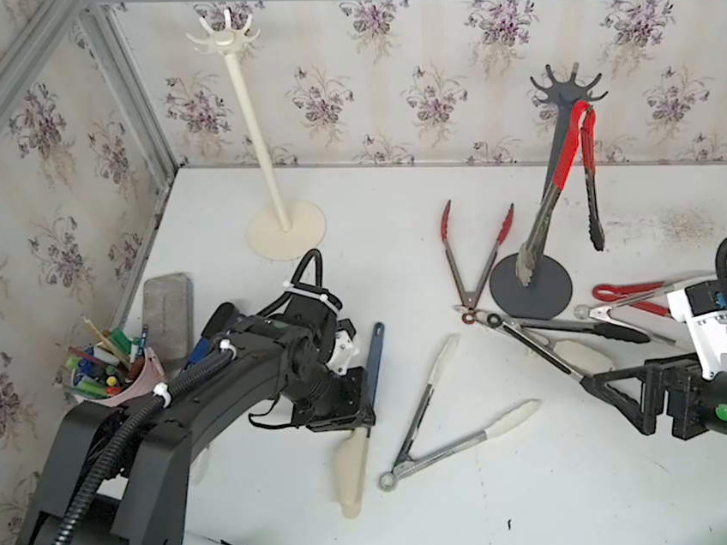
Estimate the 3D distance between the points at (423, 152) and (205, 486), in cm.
70.0
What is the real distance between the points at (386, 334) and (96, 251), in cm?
48.2
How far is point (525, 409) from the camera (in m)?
0.891
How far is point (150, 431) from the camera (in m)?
0.465
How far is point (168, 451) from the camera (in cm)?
43.8
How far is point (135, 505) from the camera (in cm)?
43.0
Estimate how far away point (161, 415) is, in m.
0.481
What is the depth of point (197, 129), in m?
1.198
